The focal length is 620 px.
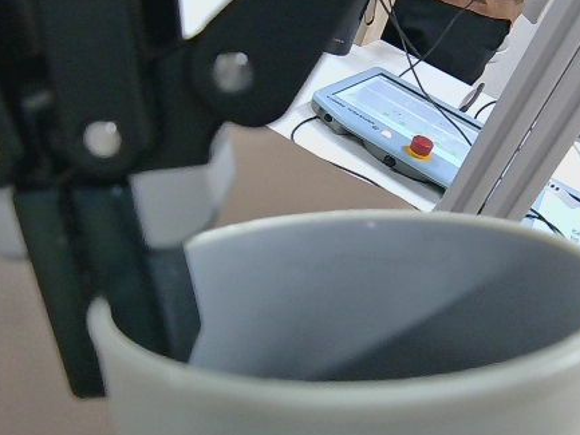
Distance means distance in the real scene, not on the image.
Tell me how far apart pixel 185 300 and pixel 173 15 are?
4.5 cm

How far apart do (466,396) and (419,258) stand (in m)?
0.074

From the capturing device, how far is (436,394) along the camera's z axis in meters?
0.066

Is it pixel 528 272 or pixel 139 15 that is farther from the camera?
pixel 528 272

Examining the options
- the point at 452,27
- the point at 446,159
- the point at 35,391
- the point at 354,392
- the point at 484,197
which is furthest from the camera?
the point at 452,27

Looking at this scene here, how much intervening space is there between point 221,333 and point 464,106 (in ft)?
3.200

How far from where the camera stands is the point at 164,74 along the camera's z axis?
0.277 feet

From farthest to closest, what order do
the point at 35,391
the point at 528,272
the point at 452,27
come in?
the point at 452,27
the point at 35,391
the point at 528,272

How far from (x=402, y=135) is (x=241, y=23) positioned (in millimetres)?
784

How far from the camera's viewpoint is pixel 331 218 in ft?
0.469

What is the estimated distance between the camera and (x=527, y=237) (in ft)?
0.404

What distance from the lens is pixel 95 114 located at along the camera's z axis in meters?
0.083

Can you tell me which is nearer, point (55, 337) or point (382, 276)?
point (55, 337)

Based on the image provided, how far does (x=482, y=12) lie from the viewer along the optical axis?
1.356m

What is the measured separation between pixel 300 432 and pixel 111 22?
5.4cm

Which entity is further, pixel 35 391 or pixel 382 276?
pixel 35 391

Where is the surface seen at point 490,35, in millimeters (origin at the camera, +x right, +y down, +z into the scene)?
(455, -412, 1392)

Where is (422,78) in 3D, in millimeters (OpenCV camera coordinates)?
(240, -252, 1117)

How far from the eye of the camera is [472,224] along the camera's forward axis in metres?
0.132

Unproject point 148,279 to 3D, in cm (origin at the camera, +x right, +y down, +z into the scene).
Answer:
(-2.2, 1.0, 9.6)

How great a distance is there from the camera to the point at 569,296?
0.112m

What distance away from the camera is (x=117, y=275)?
9.5 cm
